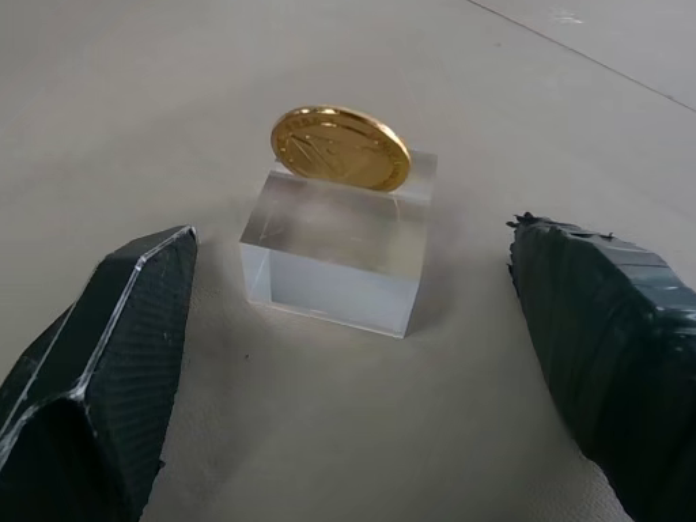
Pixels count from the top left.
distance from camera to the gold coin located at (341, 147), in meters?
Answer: 0.101 meters
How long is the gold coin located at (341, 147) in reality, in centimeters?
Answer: 2.6 centimeters
